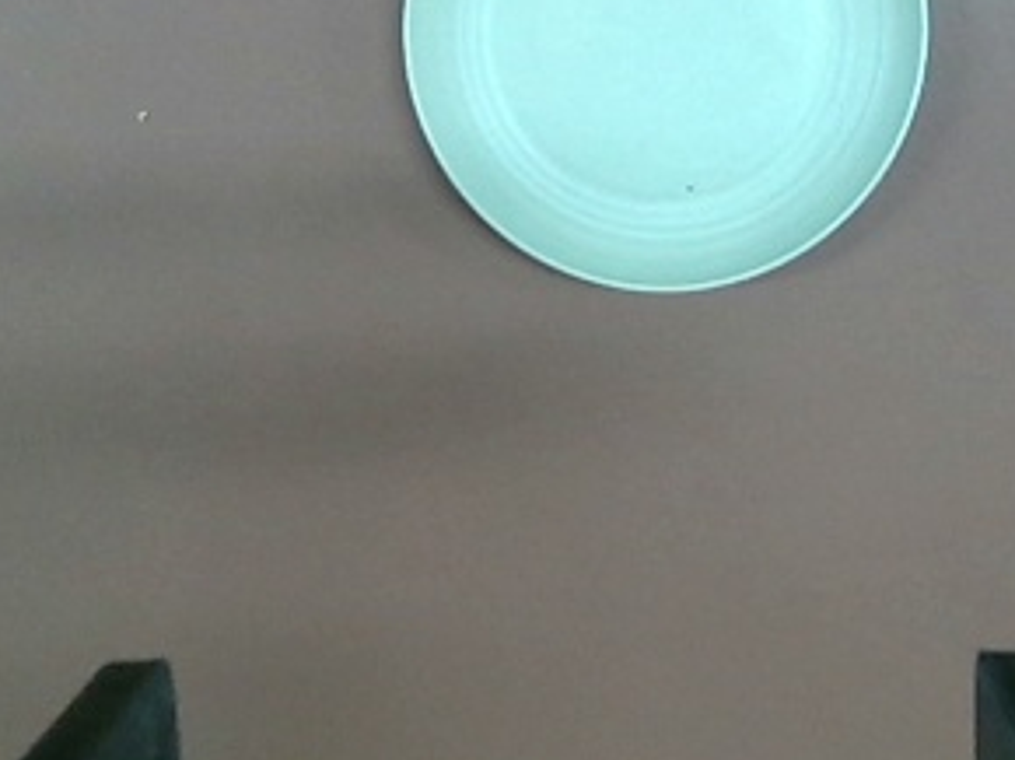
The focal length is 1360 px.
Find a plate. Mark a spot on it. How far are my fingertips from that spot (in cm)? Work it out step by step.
Where the fingertips would meet: pixel (577, 681), depth ~ 16.4 cm
Plate: pixel (663, 15), depth ~ 59.7 cm
Ahead = object depth - fingertip depth = 59.7 - 16.4 = 43.3 cm
Right of the fingertips ~ 0.9 cm
Down from the fingertips ~ -13.5 cm
Distance = sqrt(ahead**2 + right**2 + down**2) = sqrt(43.3**2 + 0.9**2 + (-13.5)**2) = 45.4 cm
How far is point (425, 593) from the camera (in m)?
0.639
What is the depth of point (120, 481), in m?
0.632
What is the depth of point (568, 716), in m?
0.648
